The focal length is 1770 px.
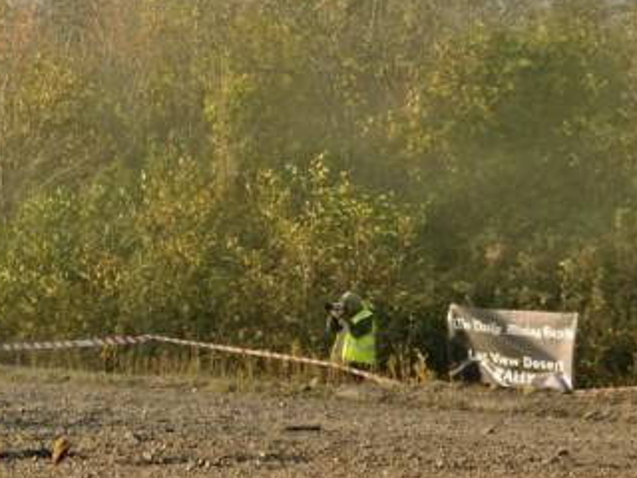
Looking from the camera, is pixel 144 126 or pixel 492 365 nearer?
pixel 492 365

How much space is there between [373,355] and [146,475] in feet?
31.7

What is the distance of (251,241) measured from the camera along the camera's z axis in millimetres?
27229

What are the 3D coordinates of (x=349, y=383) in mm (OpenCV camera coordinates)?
(402, 1913, 23678)

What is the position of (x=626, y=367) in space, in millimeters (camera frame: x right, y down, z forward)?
(4378, 1835, 25936)

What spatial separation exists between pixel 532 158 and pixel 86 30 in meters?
12.6

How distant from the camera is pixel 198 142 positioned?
3127 cm

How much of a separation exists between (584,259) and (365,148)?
4.86 meters

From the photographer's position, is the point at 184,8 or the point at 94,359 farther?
the point at 184,8

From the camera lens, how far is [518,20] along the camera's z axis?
112 ft

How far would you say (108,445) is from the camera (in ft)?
51.7

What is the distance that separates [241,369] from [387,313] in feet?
7.76

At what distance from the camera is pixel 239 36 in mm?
31444

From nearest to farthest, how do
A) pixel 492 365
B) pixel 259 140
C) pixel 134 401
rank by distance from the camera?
pixel 134 401 → pixel 492 365 → pixel 259 140

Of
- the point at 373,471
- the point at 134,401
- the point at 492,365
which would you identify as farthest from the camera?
the point at 492,365

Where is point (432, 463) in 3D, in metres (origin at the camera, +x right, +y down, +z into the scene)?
(0.97, 1.91, 15.33)

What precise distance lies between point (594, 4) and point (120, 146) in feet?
33.2

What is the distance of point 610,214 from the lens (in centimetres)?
2851

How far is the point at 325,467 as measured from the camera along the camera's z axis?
49.2ft

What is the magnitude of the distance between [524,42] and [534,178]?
2.43 meters

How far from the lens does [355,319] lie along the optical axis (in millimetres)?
23709

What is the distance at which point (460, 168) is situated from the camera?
1171 inches

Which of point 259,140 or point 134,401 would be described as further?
point 259,140
